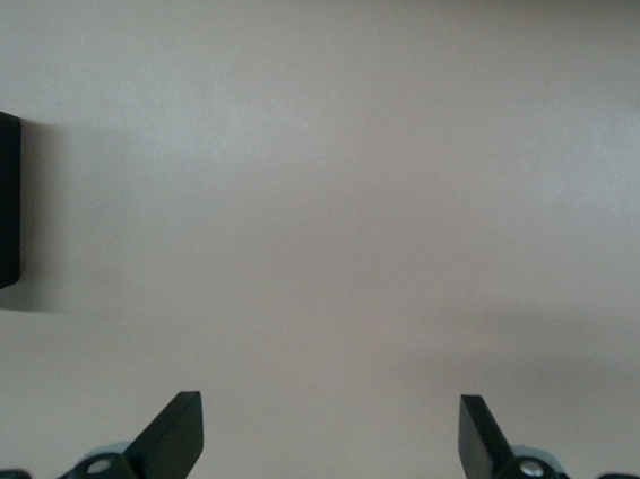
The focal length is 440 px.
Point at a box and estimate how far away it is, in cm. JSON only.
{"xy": [9, 199], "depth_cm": 55.7}
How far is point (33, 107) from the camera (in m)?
0.569
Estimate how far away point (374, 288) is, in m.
0.592
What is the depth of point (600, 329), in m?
0.597
